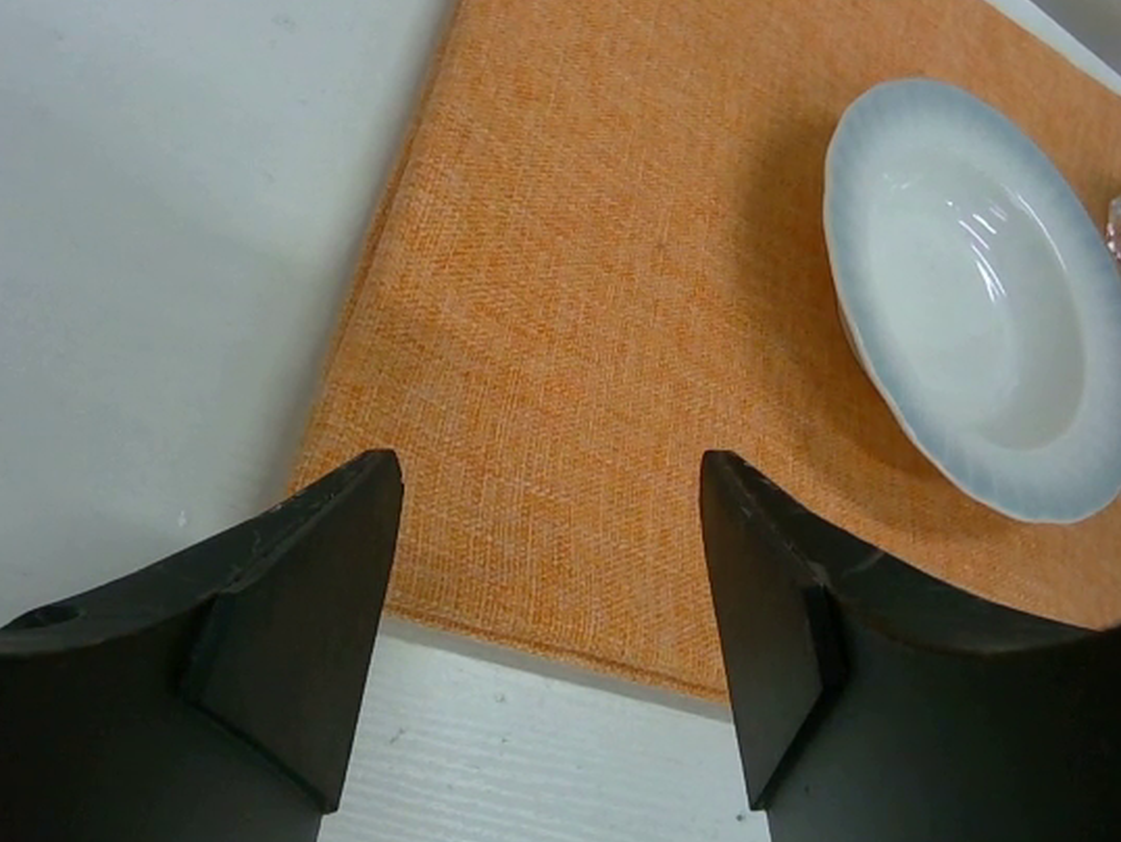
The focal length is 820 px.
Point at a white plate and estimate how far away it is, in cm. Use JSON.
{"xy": [988, 317], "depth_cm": 35.4}
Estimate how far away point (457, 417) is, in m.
0.220
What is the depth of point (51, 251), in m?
0.199
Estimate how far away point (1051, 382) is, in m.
0.343
